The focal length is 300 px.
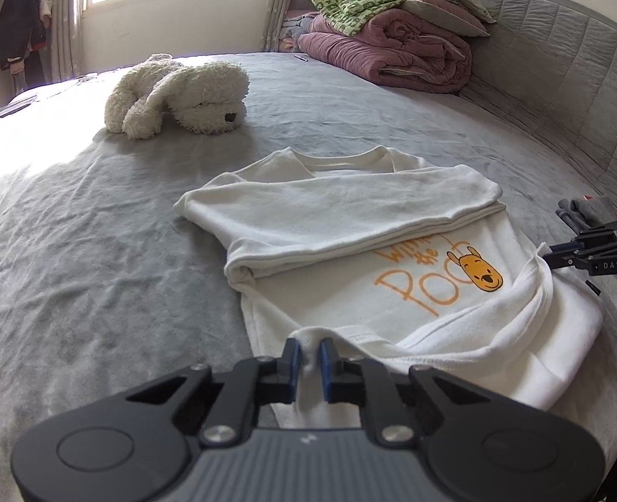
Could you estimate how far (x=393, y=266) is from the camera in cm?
24.9

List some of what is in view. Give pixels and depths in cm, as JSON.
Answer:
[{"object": "white plush dog", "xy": [177, 95], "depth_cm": 37.4}, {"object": "Pooh shirt", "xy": [353, 246], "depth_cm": 24.4}]

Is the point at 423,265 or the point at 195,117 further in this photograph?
the point at 195,117

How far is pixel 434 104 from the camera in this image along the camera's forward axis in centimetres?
80.7

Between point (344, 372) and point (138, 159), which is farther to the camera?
point (138, 159)

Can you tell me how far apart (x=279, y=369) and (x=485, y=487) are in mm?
79

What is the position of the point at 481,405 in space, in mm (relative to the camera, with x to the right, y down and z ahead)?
(44, 38, 60)

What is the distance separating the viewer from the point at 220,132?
42.6cm

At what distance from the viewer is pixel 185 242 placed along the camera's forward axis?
9.48 inches

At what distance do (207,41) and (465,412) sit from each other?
2.598 m

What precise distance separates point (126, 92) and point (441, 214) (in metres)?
0.532

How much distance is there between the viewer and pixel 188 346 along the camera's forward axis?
173 millimetres

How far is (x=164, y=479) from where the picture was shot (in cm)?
3.9

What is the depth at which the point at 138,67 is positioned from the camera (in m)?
0.428

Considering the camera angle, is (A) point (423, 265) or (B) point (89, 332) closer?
(B) point (89, 332)

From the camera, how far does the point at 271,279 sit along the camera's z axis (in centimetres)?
21.6

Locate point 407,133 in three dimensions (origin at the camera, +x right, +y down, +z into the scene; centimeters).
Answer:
(19.1, -23.1, 54.1)

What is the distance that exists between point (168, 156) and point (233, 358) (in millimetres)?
297
